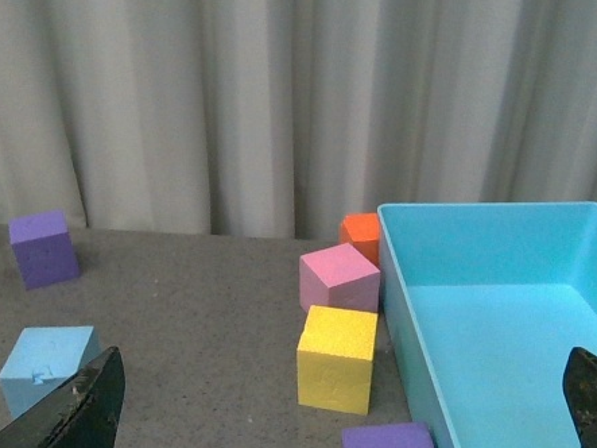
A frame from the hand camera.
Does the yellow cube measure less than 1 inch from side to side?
no

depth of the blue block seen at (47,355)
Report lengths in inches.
about 16.5 inches

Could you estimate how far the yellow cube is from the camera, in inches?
about 16.9 inches

